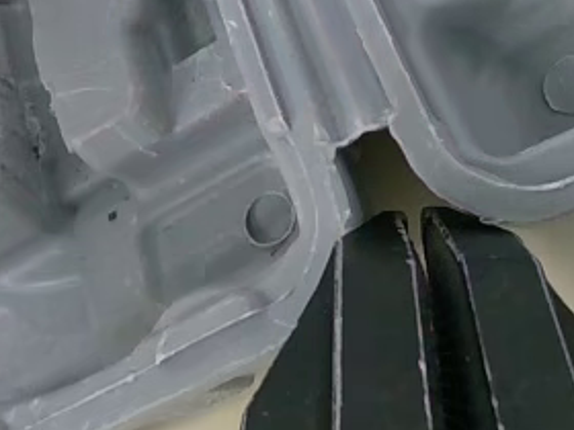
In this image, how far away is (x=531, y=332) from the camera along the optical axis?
68 mm

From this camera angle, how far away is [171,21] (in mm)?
123

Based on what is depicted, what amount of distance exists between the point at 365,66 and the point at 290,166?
15 mm

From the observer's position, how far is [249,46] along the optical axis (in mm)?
107

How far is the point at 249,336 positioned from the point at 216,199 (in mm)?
29

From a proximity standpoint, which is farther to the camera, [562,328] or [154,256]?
[154,256]

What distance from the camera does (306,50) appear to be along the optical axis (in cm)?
10.5

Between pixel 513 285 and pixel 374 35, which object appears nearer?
pixel 513 285

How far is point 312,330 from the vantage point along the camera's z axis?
0.07m

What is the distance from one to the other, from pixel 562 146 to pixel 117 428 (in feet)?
0.22

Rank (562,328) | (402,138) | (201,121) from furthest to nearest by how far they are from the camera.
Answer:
1. (201,121)
2. (402,138)
3. (562,328)

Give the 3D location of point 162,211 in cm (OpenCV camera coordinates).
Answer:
(-1.8, -0.1, 12.2)

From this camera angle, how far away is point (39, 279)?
125 millimetres

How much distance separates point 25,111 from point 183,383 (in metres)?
0.05

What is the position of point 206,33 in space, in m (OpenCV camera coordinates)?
(-0.012, -0.027, 0.121)

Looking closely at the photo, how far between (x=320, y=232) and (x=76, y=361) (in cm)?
4.7

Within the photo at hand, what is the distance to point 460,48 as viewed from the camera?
0.10m

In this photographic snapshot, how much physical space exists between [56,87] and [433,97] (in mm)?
62

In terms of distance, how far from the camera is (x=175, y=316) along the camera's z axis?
10.7 centimetres

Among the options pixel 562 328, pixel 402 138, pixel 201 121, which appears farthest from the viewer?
pixel 201 121

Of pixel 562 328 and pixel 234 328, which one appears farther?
pixel 234 328

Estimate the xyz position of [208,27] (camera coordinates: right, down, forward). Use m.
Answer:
(-0.012, -0.028, 0.120)

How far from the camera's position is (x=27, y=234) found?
4.85 inches
